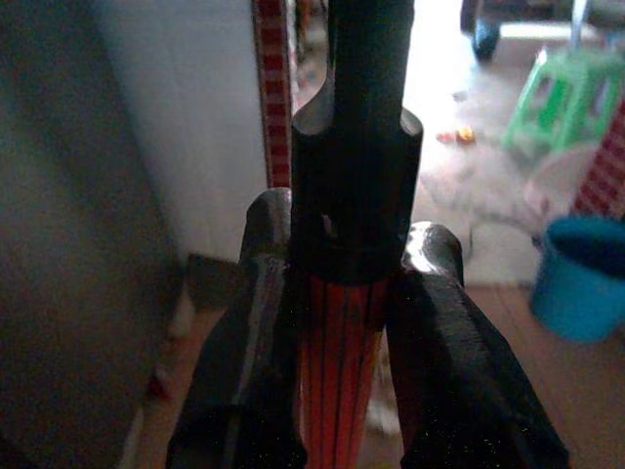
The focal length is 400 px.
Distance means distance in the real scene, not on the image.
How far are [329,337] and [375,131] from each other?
0.156ft

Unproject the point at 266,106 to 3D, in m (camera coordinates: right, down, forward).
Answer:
(-0.110, -0.278, 0.875)

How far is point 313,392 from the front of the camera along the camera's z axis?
10.3cm

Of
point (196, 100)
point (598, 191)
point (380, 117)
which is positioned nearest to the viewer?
point (380, 117)

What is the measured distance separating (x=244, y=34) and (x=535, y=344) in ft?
3.28

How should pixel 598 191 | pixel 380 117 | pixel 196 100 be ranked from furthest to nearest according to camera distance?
pixel 598 191 > pixel 196 100 > pixel 380 117

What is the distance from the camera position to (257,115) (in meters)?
0.89

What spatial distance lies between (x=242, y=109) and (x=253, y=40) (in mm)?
148

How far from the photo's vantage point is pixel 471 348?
0.06 metres

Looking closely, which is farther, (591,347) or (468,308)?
(591,347)

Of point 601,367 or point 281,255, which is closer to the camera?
point 281,255

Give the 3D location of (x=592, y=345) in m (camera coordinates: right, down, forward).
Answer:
(0.699, 0.285, 1.003)

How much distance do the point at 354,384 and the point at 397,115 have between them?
6.8 centimetres

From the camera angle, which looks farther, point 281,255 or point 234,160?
point 234,160

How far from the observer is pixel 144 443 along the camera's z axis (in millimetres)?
835

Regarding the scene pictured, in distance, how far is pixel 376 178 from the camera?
6.5cm

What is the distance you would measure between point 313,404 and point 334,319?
1.35 inches

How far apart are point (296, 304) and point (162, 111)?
946mm

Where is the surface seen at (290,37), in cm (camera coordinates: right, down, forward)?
(-5.3, -40.5, 82.6)

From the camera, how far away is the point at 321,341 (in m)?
0.09

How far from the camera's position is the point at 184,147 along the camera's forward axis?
3.117 ft

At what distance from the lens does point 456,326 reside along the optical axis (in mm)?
63

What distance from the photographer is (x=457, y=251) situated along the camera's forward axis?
9.7cm
